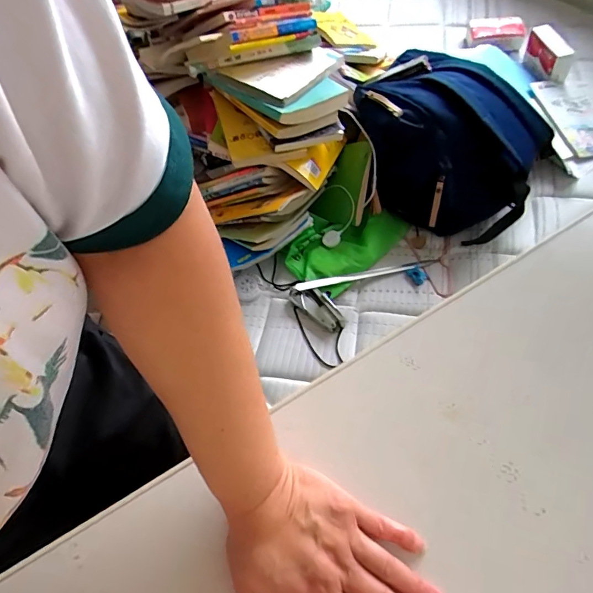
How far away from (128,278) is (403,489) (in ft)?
0.92

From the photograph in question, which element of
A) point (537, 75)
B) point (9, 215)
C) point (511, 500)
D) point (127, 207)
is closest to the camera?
point (9, 215)

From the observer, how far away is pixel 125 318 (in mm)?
237

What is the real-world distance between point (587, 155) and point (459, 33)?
609 mm

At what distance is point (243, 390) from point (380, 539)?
162 millimetres

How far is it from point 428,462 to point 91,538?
0.945ft

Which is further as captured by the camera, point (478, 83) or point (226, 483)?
point (478, 83)

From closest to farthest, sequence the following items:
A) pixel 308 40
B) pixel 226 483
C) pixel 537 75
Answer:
pixel 226 483 → pixel 308 40 → pixel 537 75

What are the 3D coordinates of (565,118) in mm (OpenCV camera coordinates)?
(697, -461, 1055)

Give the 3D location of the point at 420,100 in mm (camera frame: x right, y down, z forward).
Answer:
(236, -373, 772)

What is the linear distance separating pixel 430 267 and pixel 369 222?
0.16m

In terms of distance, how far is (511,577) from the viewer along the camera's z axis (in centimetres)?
30.4

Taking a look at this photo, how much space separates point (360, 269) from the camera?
2.706 ft

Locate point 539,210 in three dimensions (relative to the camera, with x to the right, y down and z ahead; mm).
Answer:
(553, -196, 926)

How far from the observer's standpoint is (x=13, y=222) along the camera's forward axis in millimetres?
154

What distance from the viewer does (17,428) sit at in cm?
20.4

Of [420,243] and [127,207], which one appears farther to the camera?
[420,243]

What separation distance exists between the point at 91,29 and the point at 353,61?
1088 millimetres

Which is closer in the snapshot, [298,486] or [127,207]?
[127,207]

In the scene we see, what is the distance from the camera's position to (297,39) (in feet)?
2.55

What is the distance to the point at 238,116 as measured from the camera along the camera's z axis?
2.600 feet

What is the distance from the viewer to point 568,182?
0.93 m

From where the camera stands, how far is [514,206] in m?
0.82
